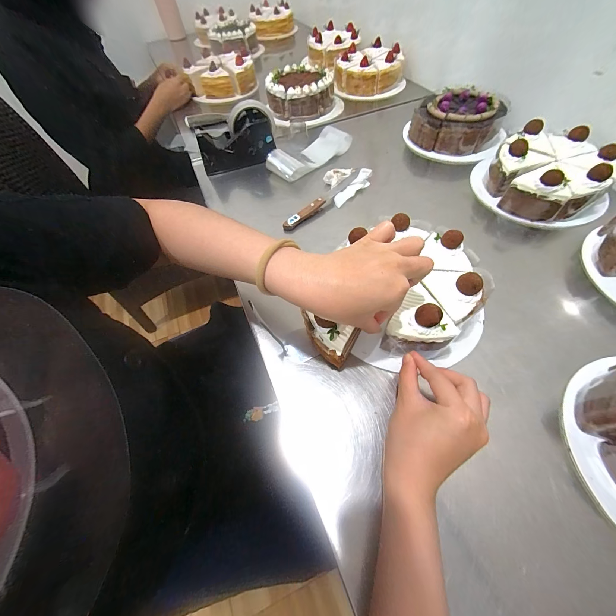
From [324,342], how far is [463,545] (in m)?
0.811

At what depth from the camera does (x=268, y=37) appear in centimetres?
103.3

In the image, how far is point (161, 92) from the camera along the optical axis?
70.7cm

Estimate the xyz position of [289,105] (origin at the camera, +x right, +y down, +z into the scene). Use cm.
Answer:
(-4.2, -47.9, 62.3)

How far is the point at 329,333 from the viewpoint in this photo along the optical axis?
28.6cm

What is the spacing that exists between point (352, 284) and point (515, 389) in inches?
9.45

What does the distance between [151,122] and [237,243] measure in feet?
2.318

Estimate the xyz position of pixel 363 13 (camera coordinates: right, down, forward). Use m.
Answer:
(0.232, -1.211, 1.082)

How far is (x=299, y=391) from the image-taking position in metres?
0.325

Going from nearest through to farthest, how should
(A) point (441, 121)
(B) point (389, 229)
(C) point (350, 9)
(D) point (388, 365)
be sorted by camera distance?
(B) point (389, 229), (D) point (388, 365), (A) point (441, 121), (C) point (350, 9)

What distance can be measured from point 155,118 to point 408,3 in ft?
3.210

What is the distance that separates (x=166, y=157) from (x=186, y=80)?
8.22 inches

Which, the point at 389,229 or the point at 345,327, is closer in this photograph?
the point at 389,229

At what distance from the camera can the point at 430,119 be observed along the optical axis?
0.524 meters

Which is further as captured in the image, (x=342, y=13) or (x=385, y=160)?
(x=342, y=13)

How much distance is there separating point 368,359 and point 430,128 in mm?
500

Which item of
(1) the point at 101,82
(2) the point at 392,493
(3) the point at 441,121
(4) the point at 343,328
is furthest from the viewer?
(1) the point at 101,82

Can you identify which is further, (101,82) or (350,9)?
(350,9)

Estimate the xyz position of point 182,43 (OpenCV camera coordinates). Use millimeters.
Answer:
(-508, -1071, 1065)

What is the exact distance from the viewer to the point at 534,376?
0.994ft

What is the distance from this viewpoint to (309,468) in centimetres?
28.9

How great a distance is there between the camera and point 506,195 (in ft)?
1.404

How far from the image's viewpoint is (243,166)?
0.554 metres
